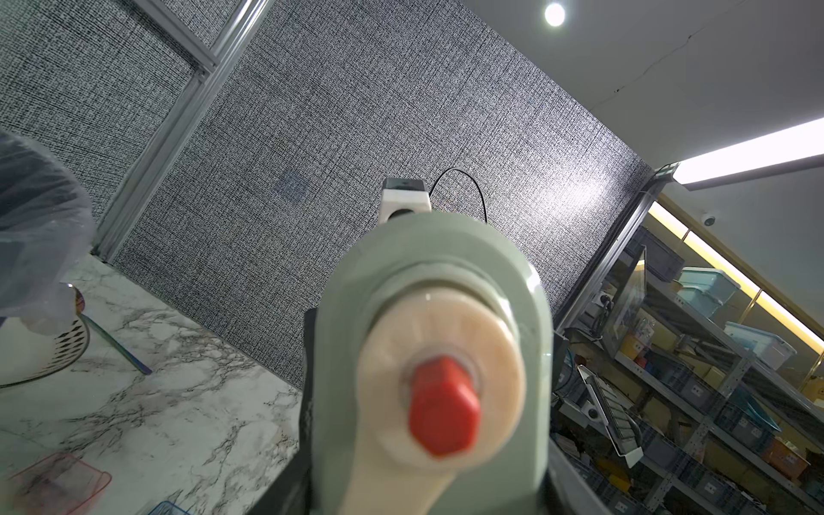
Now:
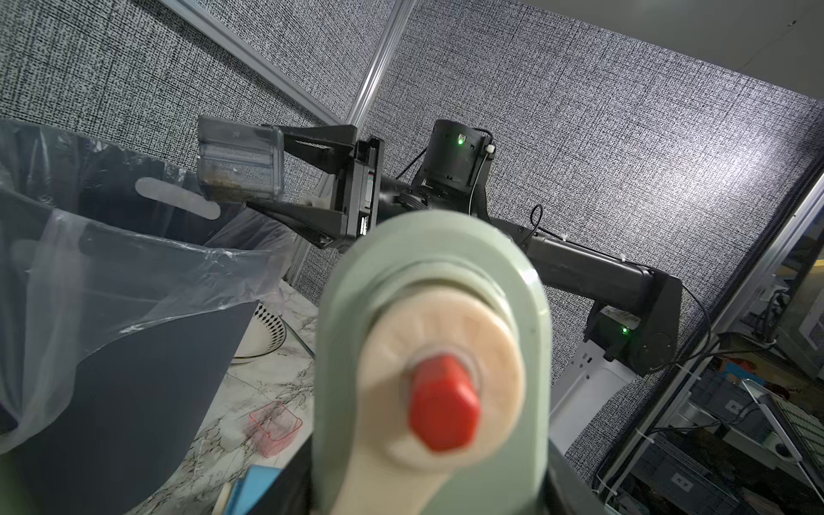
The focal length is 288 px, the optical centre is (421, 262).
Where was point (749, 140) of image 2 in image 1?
[597, 175]
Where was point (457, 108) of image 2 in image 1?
[363, 77]
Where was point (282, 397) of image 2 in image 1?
[74, 439]
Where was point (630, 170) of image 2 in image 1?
[517, 182]
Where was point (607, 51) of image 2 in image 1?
[510, 66]
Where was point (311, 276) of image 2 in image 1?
[144, 251]
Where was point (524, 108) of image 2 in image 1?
[433, 99]
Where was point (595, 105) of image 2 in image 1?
[496, 115]
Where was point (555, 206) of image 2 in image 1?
[453, 205]
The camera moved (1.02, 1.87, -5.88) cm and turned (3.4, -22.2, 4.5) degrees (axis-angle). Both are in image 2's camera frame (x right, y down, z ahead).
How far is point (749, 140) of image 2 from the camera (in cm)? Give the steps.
Same point in image 1: (597, 175)
Lens distortion: small
Without the rotation = (597, 175) rotated by (-3.4, 22.2, -4.5) degrees = (792, 137)
Parallax in x = 792 - 749 = 43 px
Pixels from centre = 792 - 421 = 371 px
Depth = (focal length * move right - pixels from centre * move ahead) / parallax = (288 * 1.02 - 371 * (-5.88)) / 43 = (293.76 - (-2181.48)) / 43 = 2475.24 / 43 = 57.6 cm
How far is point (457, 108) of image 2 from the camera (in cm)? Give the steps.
Same point in image 1: (363, 77)
Lens distortion: small, but non-square pixels can throw off triangulation
Estimated depth ≈ 76.3 cm
